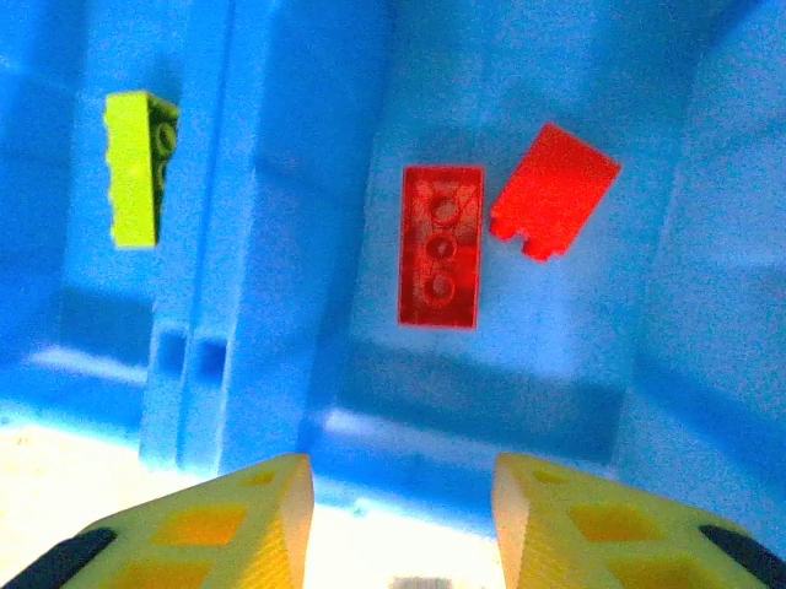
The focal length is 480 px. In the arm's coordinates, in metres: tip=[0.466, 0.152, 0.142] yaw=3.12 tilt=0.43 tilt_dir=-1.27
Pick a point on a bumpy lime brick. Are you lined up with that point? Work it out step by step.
Bumpy lime brick: pixel (135, 172)
Going straight down, the gripper lands at: (440, 362)
Offset right in the picture ≈ -0.124 m
Offset up in the picture ≈ 0.083 m
Picture right, in the arm's axes = (cos(yaw), sin(yaw)) = (cos(3.12), sin(3.12)) = (-1.000, 0.022)
Picture up, in the arm's axes = (-sin(yaw), cos(yaw)) = (-0.022, -1.000)
Move = offset right × picture right + offset up × picture up = -0.124 × (-1.000, 0.022) + 0.083 × (-0.022, -1.000) = (0.122, -0.086) m
New position = tip + move = (0.466, 0.152) + (0.122, -0.086) = (0.588, 0.066) m
Distance to move = √(0.122² + (-0.086)²) = 0.149 m
Lined up (within 0.02 m)? 0.149 ≥ 0.02, so no
